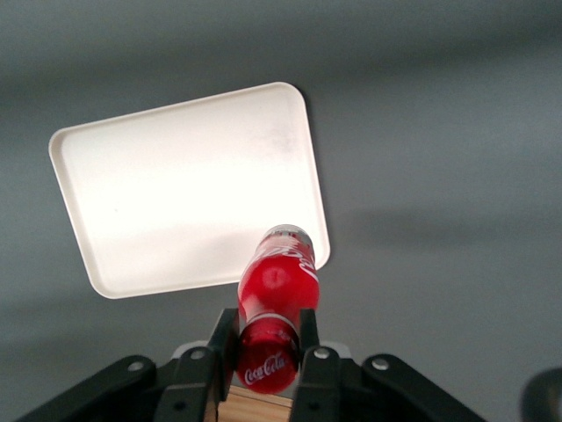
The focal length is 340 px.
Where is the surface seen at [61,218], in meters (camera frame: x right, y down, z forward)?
(-0.346, 0.011, 0.520)

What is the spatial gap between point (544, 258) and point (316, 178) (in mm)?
339

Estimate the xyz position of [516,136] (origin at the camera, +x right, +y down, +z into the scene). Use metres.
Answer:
(0.303, -0.098, 0.439)

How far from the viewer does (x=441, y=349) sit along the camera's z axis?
512mm

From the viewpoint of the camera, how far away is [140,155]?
19.23 inches

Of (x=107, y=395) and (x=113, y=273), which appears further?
(x=113, y=273)

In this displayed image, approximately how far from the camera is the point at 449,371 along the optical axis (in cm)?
51.9

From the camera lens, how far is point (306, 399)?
8.0 centimetres

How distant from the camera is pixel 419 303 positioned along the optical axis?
0.50 m

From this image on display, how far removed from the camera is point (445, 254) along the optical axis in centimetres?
48.0

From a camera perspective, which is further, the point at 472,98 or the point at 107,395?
the point at 472,98

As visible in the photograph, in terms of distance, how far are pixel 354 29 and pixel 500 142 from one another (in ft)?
0.79

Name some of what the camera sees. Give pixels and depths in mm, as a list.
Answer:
- coke bottle (277, 303): 186 mm
- pale tray (176, 192): 496 mm

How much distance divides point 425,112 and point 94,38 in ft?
1.50

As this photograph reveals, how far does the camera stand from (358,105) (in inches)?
17.64

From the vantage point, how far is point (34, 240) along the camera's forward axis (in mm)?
532

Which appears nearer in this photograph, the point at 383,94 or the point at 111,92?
the point at 383,94

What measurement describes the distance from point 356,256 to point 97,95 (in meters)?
0.44
